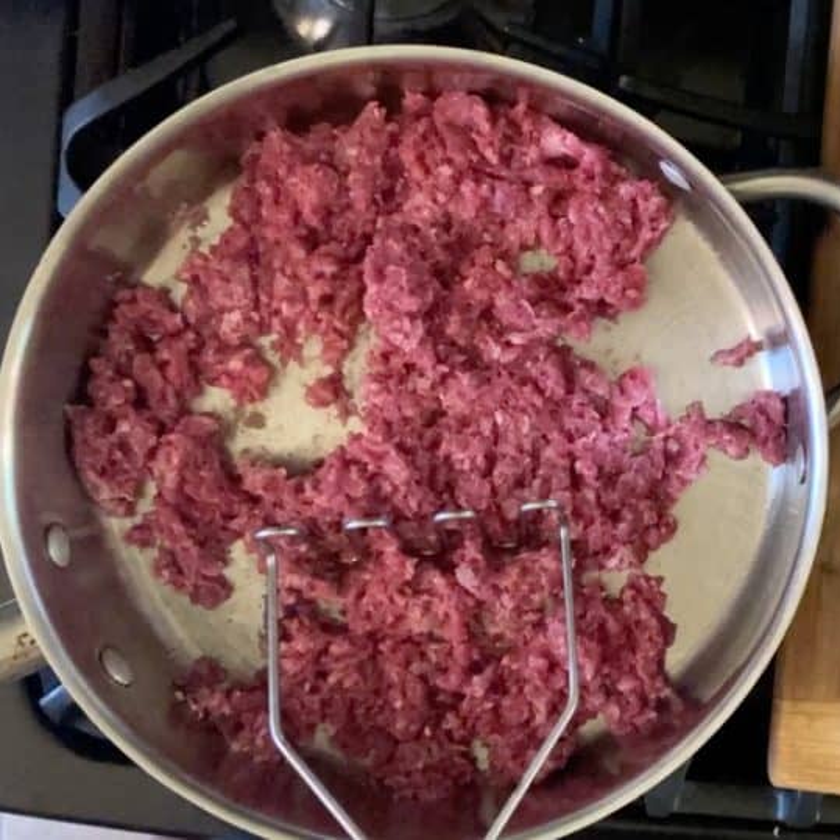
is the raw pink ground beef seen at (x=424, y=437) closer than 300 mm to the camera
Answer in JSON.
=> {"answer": false}
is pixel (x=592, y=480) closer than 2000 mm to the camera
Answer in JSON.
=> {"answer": true}
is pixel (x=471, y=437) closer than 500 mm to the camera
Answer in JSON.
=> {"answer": false}
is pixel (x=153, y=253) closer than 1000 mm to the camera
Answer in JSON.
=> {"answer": true}
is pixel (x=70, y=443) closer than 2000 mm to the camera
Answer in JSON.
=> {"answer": true}
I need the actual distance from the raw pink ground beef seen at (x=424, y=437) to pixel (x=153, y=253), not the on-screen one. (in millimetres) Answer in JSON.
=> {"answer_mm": 124}
